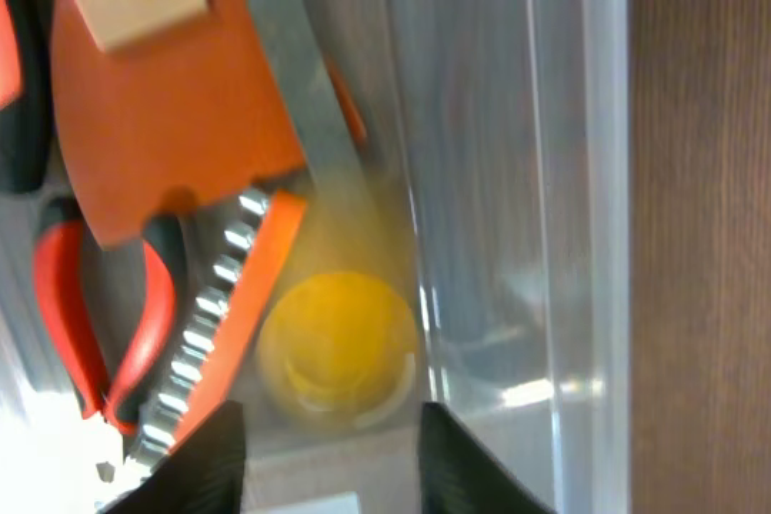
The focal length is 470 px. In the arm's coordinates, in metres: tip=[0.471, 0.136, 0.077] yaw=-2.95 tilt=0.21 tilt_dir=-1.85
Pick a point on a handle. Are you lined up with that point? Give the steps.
Handle: at (56, 256)
Going straight down, the gripper lands at: (309, 296)
Error right in the image: about -0.085 m
Error up in the image: about 0.020 m
Image right, in the arm's axes = (cos(yaw), sin(yaw)) = (cos(-2.95), sin(-2.95)) = (-0.982, -0.190)
Image up, in the arm's axes = (-sin(yaw), cos(yaw)) = (0.190, -0.982)
Move = error right * image right + error up * image up = -0.085 * (-0.982, -0.190) + 0.020 * (0.190, -0.982) = (0.087, -0.003) m
Goal = tip + move = (0.471, 0.136) + (0.087, -0.003) = (0.558, 0.133) m
Length of the move = sqrt(0.087^2 + (-0.003)^2) = 0.087 m
Lined up (within 0.02 m)? 0.087 >= 0.02, so no
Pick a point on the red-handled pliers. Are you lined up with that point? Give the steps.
Red-handled pliers: at (116, 399)
Going straight down, the gripper lands at: (309, 296)
Error right in the image: about -0.070 m
Error up in the image: about -0.033 m
Image right, in the arm's axes = (cos(yaw), sin(yaw)) = (cos(-2.95), sin(-2.95)) = (-0.982, -0.190)
Image up, in the arm's axes = (-sin(yaw), cos(yaw)) = (0.190, -0.982)
Move = error right * image right + error up * image up = -0.070 * (-0.982, -0.190) + (-0.033) * (0.190, -0.982) = (0.062, 0.046) m
Goal = tip + move = (0.471, 0.136) + (0.062, 0.046) = (0.533, 0.182) m
Length of the move = sqrt(0.062^2 + 0.046^2) = 0.077 m
Lined up (within 0.02 m)? 0.077 >= 0.02, so no
